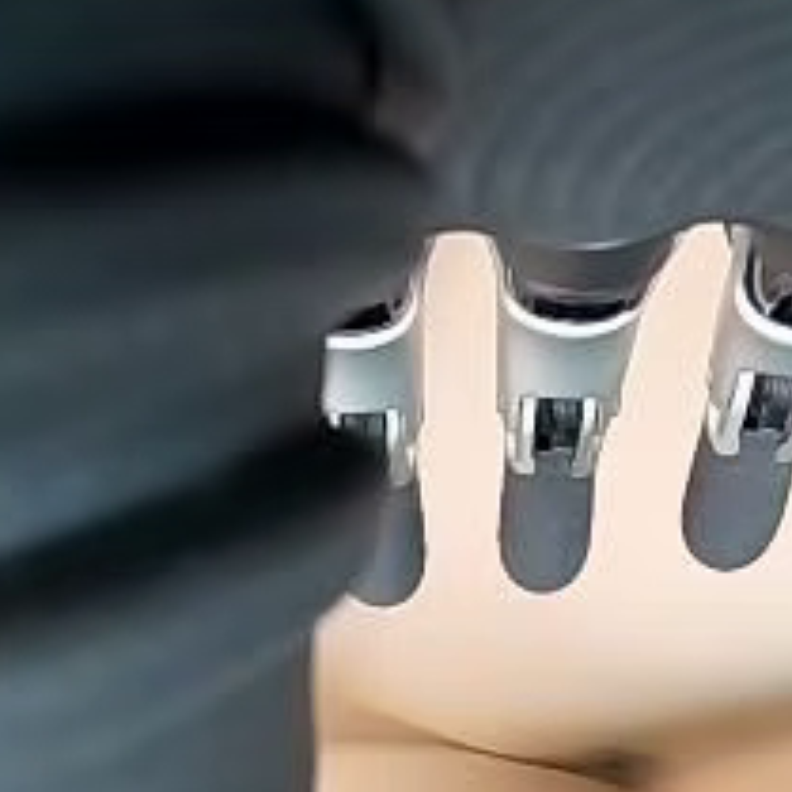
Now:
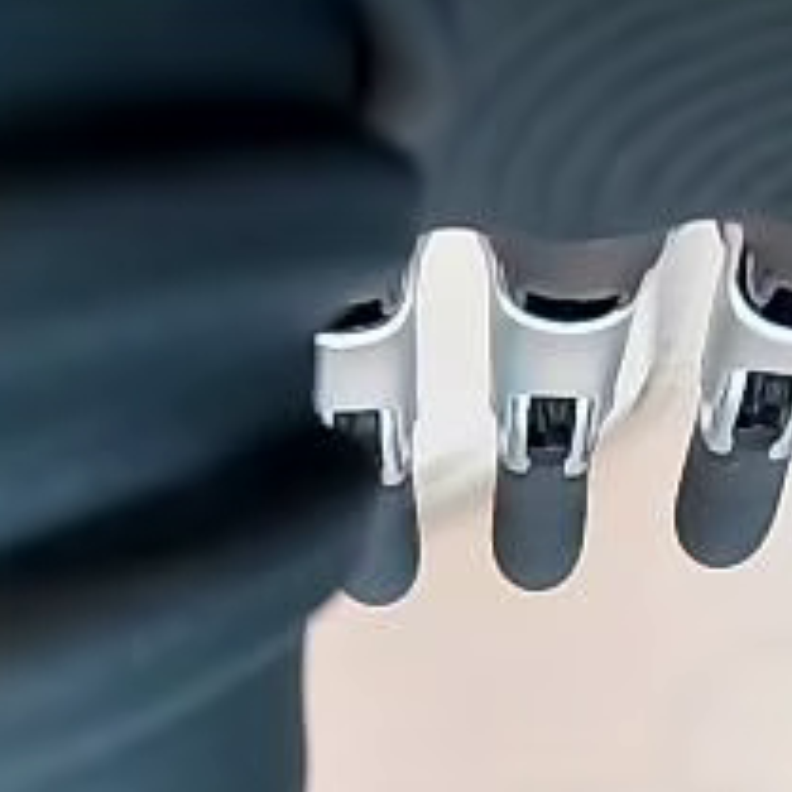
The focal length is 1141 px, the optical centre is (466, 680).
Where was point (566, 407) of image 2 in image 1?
on the gripper
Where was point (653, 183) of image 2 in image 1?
on the gripper
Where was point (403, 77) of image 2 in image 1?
on the gripper
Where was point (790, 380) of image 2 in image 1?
on the gripper
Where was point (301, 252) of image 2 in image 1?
on the gripper
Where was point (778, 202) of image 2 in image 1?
on the gripper
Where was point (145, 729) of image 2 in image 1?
on the gripper
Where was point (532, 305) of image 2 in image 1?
on the gripper
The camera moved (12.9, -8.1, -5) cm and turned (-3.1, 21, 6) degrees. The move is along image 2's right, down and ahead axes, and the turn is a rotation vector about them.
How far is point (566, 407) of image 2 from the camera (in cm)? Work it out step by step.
Match in image 1: it moves with the camera, so can't triangulate
Depth by eye ≈ 15.8 cm
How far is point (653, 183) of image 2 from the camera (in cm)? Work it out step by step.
Match in image 1: it moves with the camera, so can't triangulate
Depth by eye ≈ 8.1 cm
